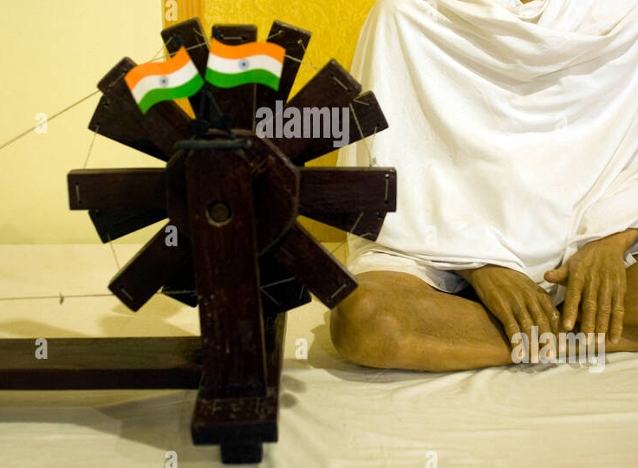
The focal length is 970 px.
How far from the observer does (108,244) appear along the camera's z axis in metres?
3.89

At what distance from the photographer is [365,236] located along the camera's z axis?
2.54m

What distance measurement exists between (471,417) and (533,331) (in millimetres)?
365

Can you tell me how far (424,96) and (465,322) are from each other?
0.72 m

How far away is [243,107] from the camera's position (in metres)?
2.44

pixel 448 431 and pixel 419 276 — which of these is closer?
pixel 448 431

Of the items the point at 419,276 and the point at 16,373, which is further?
the point at 419,276

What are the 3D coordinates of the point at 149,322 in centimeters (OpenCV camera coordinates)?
(-56, 29, 322)

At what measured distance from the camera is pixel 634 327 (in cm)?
296

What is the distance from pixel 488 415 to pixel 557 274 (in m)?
0.56

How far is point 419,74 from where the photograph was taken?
9.92ft

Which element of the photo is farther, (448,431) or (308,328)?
(308,328)

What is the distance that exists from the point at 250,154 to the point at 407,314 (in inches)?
32.4

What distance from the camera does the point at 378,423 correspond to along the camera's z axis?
257 cm

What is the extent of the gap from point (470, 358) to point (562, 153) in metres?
0.75

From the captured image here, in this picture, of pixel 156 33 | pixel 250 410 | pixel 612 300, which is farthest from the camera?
pixel 156 33

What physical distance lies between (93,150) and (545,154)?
1798 mm

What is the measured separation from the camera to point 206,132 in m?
2.20

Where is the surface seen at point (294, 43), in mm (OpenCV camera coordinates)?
(-63, -489, 2479)

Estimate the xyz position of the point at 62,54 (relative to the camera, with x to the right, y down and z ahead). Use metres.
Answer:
(-1.00, -0.70, 3.76)

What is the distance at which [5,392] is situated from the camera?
278 cm

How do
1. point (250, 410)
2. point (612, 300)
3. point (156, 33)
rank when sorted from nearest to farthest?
1. point (250, 410)
2. point (612, 300)
3. point (156, 33)

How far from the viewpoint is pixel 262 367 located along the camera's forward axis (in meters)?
2.36
